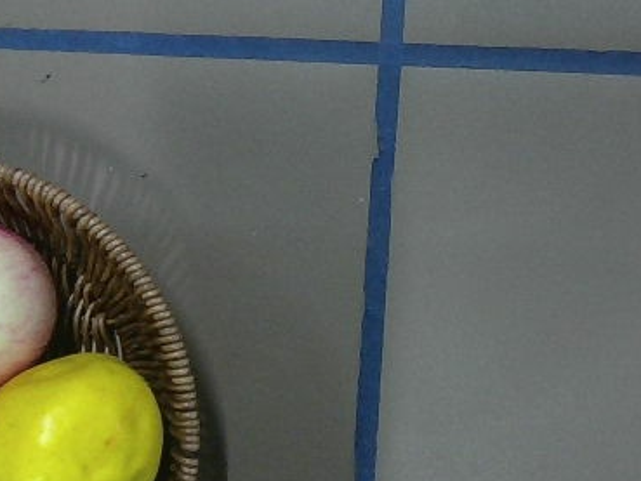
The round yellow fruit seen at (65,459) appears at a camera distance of 29.9 cm.
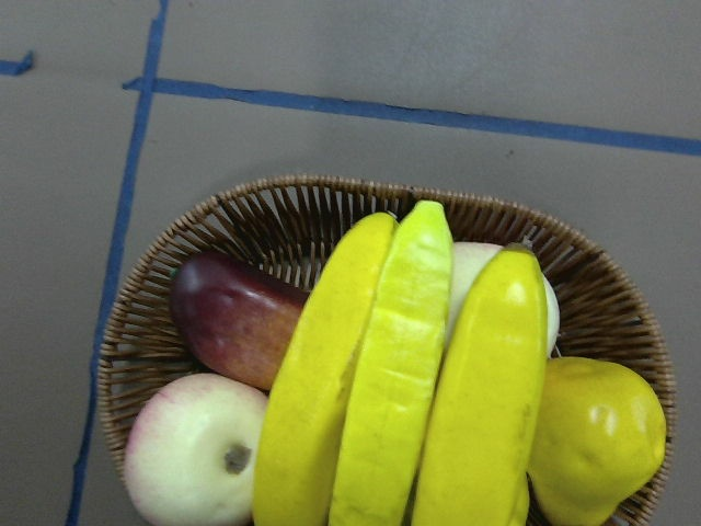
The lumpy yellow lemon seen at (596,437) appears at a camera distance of 22.5 cm.
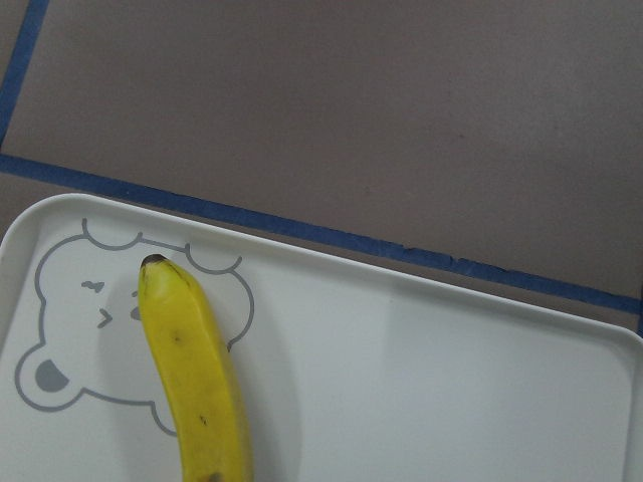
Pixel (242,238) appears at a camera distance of 25.3 cm.
